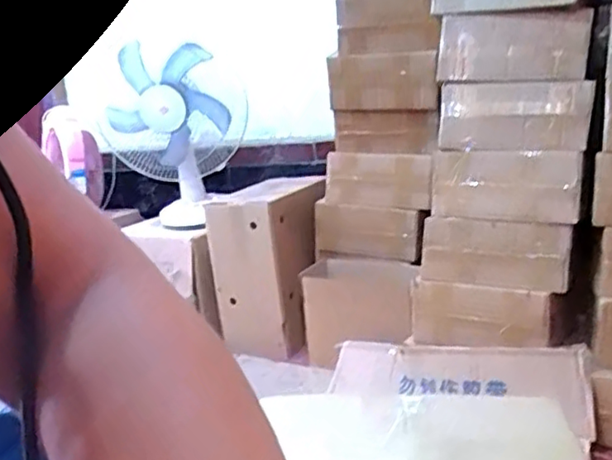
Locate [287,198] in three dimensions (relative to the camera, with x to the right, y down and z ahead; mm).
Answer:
(-47, -79, 1604)

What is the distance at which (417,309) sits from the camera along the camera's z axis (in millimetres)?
1249

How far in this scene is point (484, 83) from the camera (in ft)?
3.791

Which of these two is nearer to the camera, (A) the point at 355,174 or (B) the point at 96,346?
(B) the point at 96,346

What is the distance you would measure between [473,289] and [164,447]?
40.71 inches

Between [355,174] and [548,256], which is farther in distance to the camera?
[355,174]

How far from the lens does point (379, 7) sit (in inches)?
56.65

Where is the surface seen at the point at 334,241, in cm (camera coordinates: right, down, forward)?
(7.0, 2.7, 153.6)

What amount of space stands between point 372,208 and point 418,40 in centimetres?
40.2

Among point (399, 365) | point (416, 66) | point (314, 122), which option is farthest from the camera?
point (314, 122)

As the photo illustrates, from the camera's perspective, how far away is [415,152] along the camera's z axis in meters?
1.414

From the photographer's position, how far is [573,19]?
1.076 metres

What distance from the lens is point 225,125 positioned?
1.670 m

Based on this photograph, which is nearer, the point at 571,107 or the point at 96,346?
the point at 96,346

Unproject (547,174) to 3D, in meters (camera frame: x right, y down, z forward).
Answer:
(0.421, -0.097, 1.099)

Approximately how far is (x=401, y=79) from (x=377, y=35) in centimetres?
11.4

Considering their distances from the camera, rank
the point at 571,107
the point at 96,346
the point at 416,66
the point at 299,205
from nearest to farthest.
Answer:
the point at 96,346 → the point at 571,107 → the point at 416,66 → the point at 299,205

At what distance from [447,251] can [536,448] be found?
81.5 cm

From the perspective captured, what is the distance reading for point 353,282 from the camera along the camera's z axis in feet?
4.786

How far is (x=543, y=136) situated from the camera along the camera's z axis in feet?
3.703

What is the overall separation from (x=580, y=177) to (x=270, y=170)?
92.9 centimetres

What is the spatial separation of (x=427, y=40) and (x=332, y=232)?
500 mm

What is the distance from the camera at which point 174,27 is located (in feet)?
6.651
